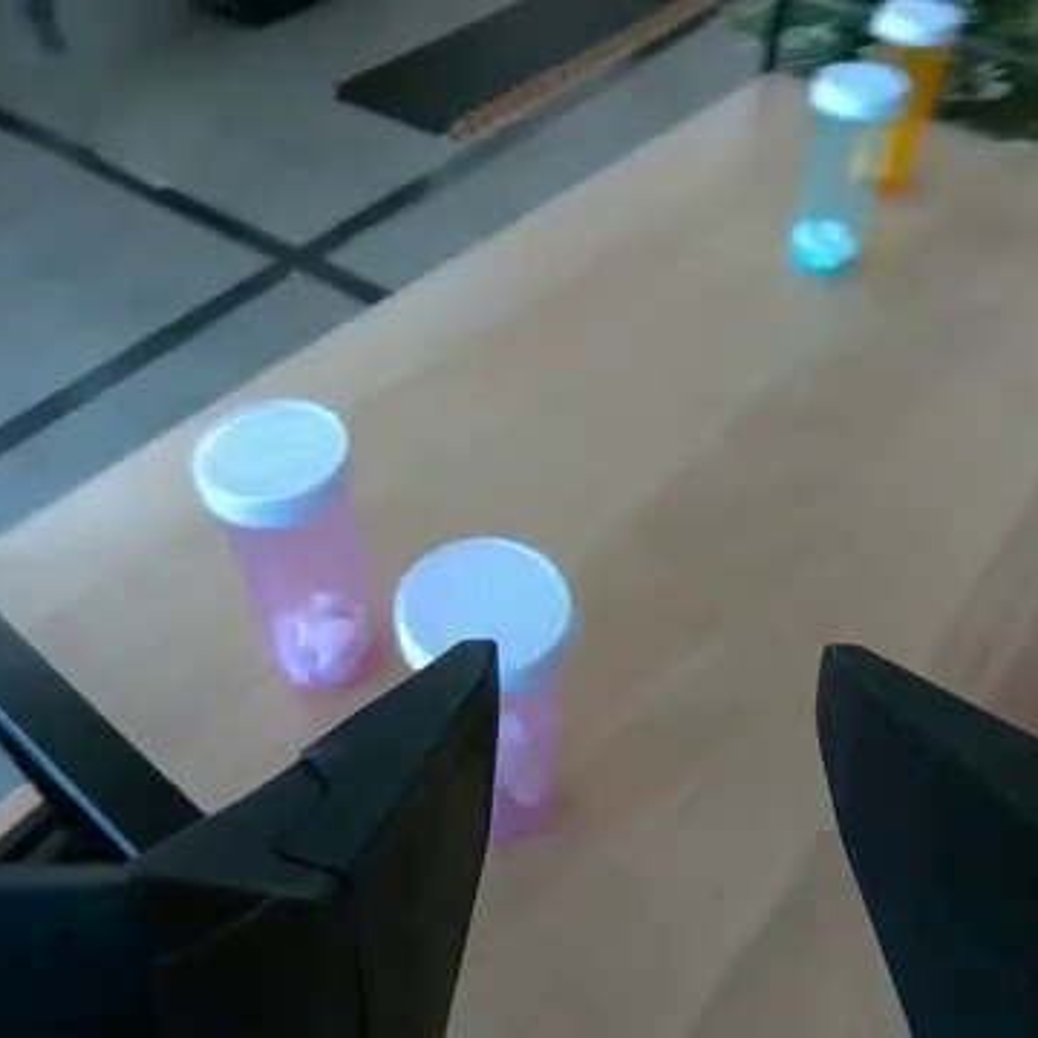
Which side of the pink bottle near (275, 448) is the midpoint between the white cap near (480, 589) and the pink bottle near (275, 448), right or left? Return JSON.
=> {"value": "right"}
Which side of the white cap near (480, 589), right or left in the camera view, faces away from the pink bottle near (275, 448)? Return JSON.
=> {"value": "right"}
